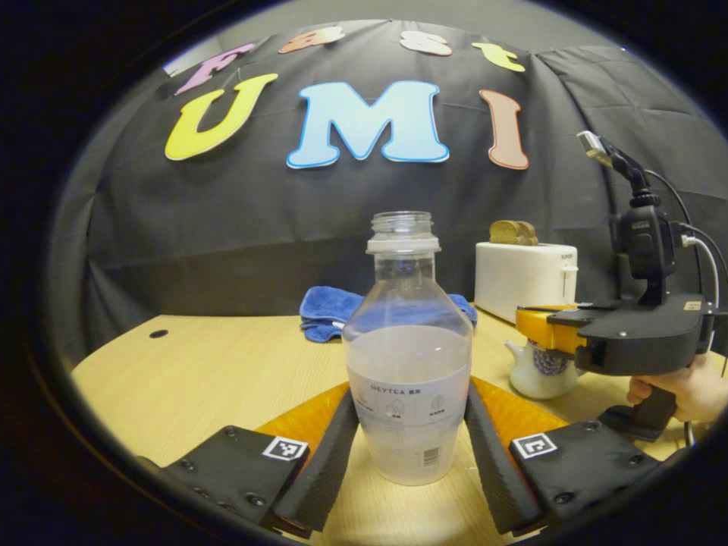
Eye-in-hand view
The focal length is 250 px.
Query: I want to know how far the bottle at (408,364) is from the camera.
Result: 8.9 centimetres
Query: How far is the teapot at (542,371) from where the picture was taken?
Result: 17.5 centimetres
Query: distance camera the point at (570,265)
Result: 31.8 centimetres
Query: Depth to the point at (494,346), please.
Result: 32.6 centimetres
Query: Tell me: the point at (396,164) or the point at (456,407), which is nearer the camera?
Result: The point at (456,407)
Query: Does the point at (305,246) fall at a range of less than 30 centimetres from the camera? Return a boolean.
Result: False
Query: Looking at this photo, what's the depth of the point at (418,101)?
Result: 45.1 centimetres
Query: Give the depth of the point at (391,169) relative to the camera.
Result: 48.8 centimetres
